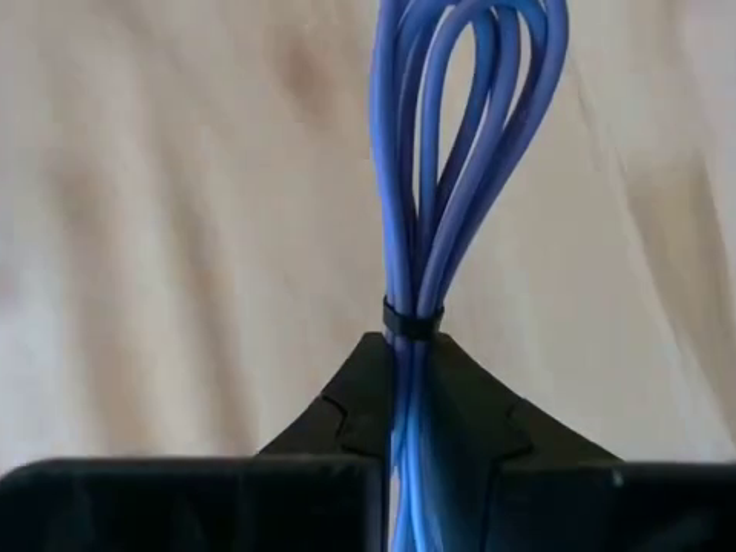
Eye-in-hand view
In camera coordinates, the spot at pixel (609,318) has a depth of 193 millimetres.
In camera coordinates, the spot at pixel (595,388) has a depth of 193 millimetres.
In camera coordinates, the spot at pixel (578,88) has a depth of 201 millimetres.
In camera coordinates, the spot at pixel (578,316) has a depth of 195 millimetres.
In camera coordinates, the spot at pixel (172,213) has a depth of 230 millimetres.
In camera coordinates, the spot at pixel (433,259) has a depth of 91 millimetres.
